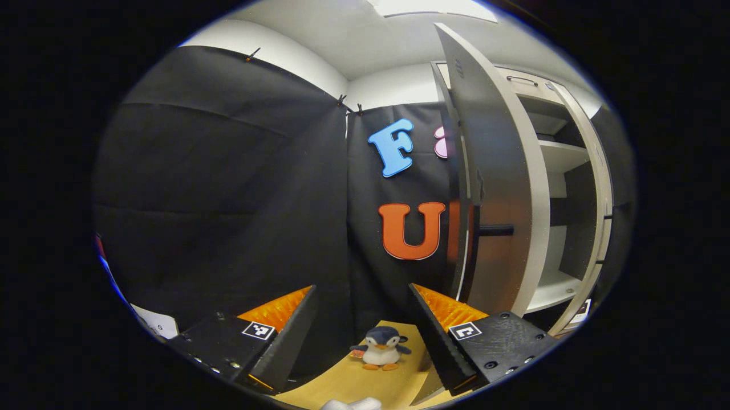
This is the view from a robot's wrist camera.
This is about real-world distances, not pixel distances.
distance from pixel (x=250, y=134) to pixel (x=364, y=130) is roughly 70.4 cm
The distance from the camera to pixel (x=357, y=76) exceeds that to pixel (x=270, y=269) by 108.0 cm.
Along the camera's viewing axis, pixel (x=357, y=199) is 98.2 cm out.
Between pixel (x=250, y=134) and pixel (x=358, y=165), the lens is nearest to pixel (x=250, y=134).
